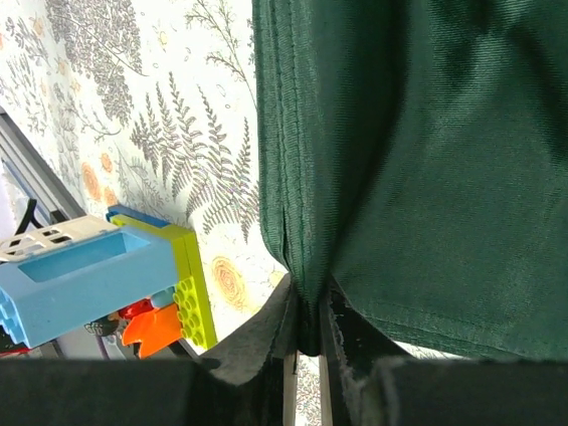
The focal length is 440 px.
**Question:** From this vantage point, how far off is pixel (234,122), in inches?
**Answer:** 9.5 inches

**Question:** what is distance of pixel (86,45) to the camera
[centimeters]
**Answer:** 34.7 centimeters

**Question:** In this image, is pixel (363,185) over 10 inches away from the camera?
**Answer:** no

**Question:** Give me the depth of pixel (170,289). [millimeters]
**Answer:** 340 millimeters

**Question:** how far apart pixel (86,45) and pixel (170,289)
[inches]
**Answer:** 7.8 inches

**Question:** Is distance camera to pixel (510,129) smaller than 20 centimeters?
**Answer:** yes

